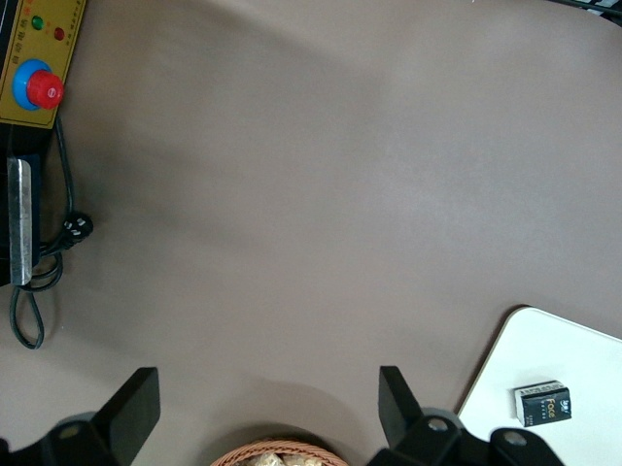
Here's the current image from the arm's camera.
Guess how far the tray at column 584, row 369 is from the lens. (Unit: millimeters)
541

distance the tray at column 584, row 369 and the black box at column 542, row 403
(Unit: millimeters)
86

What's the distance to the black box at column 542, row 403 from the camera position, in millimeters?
520

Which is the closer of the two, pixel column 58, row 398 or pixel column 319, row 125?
pixel column 319, row 125

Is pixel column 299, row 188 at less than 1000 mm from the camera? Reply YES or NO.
YES

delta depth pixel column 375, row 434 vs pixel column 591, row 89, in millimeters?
90

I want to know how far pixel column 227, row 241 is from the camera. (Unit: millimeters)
524

